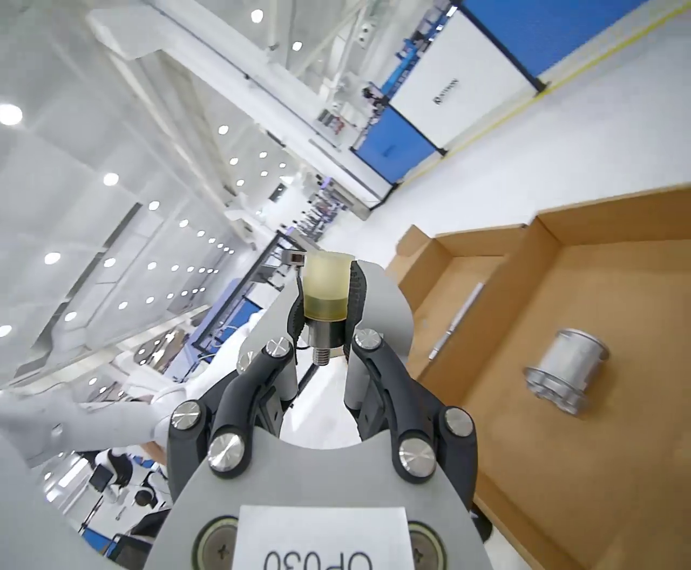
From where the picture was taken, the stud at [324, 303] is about 0.116 metres away.
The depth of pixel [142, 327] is 5.951 metres.
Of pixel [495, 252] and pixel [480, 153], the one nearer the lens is pixel [495, 252].
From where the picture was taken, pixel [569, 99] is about 1.749 metres away.
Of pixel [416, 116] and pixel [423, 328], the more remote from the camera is pixel [416, 116].
